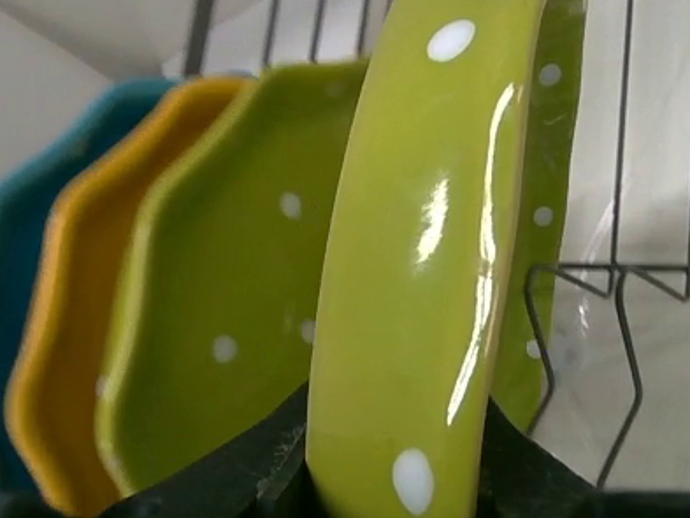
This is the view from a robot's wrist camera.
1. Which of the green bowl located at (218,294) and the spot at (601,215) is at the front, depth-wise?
green bowl located at (218,294)
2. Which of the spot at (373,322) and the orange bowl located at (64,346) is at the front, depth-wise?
spot at (373,322)
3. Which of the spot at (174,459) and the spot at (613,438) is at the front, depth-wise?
spot at (174,459)
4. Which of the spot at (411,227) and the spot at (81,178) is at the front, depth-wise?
spot at (411,227)
